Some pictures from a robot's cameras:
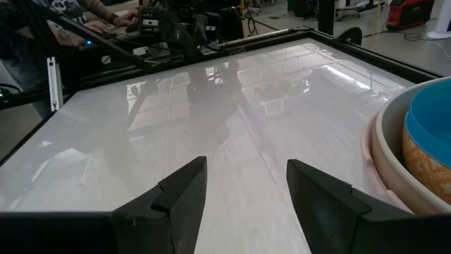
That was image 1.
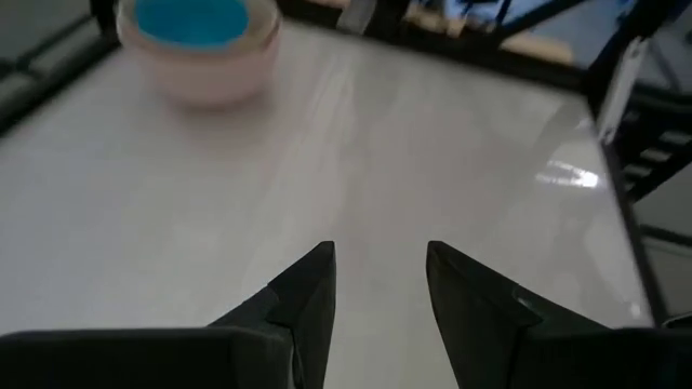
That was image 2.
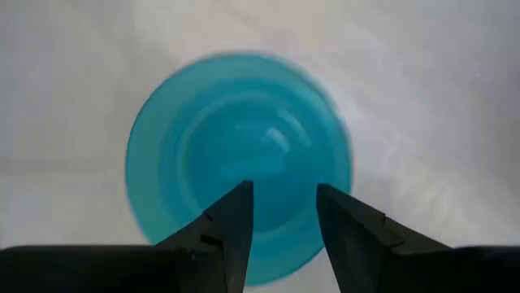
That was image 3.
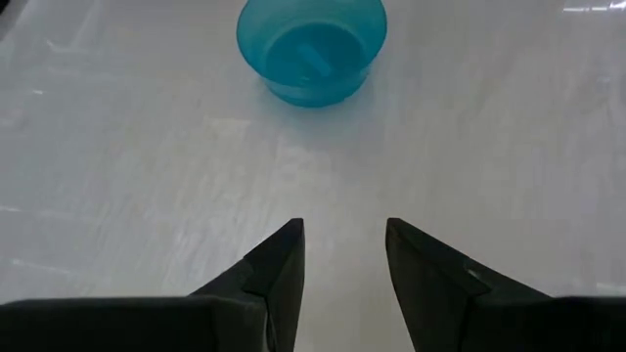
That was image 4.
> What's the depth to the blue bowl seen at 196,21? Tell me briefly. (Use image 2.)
It's 16.1 inches away.
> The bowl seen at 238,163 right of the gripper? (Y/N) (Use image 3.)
N
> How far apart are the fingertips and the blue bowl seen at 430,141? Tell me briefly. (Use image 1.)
Roughly 4.7 inches.
